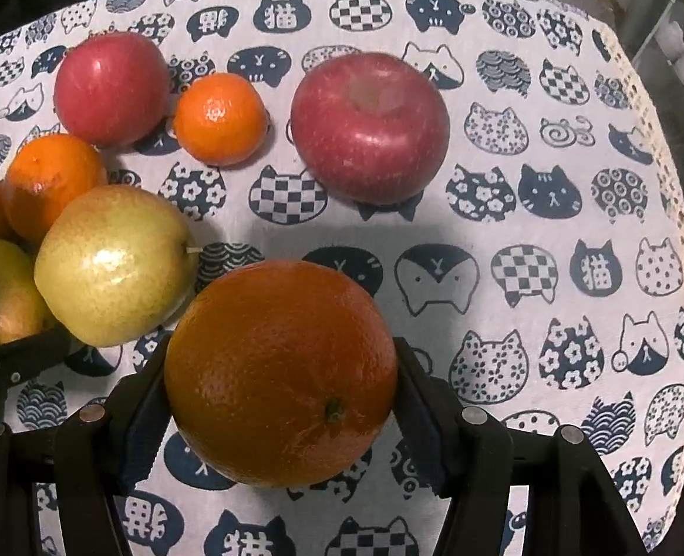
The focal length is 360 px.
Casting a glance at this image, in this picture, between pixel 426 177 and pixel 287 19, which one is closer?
pixel 426 177

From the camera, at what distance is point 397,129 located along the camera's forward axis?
0.128 m

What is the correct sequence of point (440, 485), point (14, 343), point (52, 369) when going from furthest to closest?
1. point (52, 369)
2. point (14, 343)
3. point (440, 485)

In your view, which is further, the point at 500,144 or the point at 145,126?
the point at 500,144

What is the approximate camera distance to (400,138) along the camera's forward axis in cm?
12.8

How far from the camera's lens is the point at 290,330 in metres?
0.081

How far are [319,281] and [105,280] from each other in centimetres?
8.1

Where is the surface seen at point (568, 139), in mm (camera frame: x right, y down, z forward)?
(146, -81, 183)

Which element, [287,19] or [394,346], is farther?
[287,19]

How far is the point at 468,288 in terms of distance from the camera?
0.170 meters

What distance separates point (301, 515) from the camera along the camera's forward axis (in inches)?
5.28

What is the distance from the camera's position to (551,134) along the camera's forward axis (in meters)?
0.187

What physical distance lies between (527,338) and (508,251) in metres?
0.045

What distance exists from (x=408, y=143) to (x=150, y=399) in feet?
0.396

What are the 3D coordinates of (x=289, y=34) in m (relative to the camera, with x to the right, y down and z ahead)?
(-0.029, -0.157, 0.196)

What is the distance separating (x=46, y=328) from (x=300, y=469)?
13.8 cm

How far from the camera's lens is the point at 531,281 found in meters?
0.169

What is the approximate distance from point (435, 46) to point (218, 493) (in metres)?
0.277

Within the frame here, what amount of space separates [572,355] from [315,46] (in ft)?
0.764

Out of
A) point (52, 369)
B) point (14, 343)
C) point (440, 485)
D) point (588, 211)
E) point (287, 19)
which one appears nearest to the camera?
point (440, 485)

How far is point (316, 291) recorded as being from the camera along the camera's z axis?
89mm

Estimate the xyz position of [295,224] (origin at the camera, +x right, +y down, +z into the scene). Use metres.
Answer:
(-0.023, -0.027, 0.179)

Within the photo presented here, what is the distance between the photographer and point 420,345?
165mm
